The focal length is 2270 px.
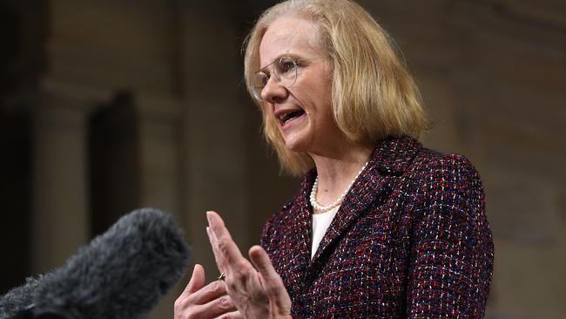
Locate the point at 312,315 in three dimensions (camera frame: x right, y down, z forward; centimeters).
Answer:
(7, 37, 533)

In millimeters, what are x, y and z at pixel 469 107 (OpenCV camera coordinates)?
(1515, -420, 18397)

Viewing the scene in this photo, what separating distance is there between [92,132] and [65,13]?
2384mm

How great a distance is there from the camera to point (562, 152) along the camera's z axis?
65.0ft

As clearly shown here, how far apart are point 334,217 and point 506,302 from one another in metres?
11.8

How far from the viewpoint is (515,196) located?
18.6 metres

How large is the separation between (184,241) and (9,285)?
18990mm

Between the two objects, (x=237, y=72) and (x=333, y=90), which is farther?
(x=237, y=72)

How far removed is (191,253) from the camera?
11.1 ft

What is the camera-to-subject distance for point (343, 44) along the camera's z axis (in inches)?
232

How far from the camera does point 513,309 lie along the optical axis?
56.7 ft

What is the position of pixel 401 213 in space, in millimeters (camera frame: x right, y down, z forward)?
(281, 129, 5369)

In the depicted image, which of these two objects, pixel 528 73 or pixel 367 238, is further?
pixel 528 73

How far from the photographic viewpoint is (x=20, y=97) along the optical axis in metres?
17.6

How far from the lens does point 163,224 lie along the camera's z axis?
10.6 ft

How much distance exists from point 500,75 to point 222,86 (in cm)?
234

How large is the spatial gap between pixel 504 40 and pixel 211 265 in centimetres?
331

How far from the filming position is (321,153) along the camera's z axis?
6.00 metres

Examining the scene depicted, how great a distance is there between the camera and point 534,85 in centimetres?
1951

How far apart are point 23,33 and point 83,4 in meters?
0.53

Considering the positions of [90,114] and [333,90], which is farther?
[90,114]
